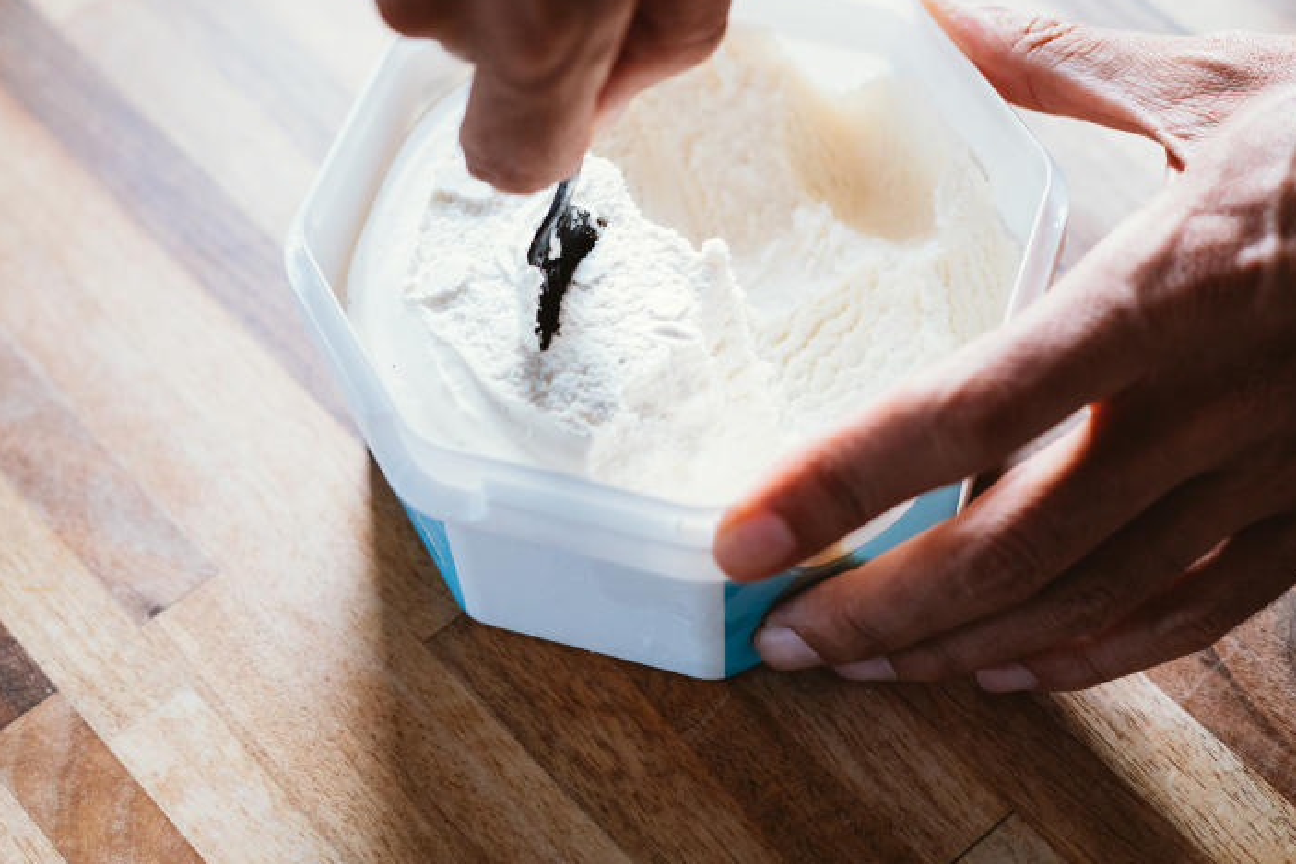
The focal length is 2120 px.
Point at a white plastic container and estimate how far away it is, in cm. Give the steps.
Pixel: (583, 522)
Edges: (439, 566), (937, 30)
Size in the image = √((937 − 439)² + (566 − 30)²) = 732 px
Actual size ≈ 16.5 cm
Depth = focal length × actual size / size in the image = 2120 × 16.5 / 732 = 47.8 cm
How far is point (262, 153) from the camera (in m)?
0.58
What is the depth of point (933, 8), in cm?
52.2
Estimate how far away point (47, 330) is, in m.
0.55
